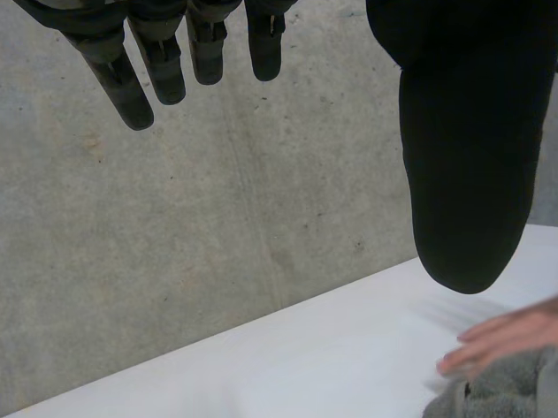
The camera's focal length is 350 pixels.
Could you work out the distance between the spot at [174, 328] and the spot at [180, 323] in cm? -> About 1.4cm, straight-line.
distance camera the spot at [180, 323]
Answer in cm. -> Around 66.2cm.
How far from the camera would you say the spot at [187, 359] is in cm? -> Approximately 61.8cm.
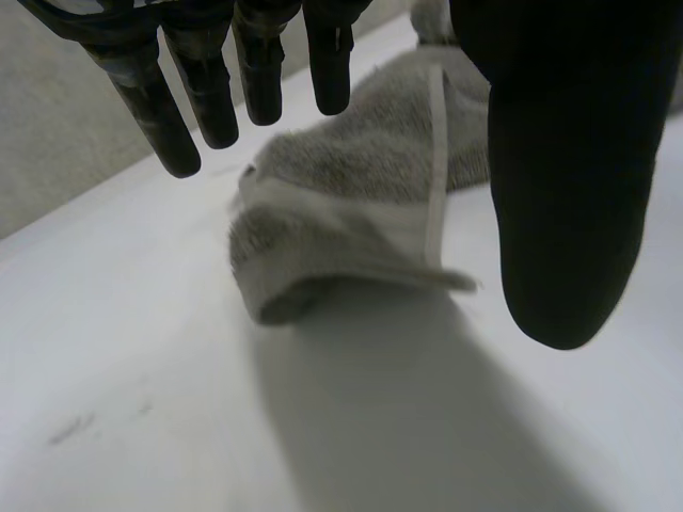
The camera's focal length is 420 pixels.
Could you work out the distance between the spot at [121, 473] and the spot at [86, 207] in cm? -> About 52.5cm, straight-line.
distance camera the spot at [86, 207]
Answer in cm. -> Around 60.9cm.
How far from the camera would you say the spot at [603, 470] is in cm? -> Approximately 13.7cm.
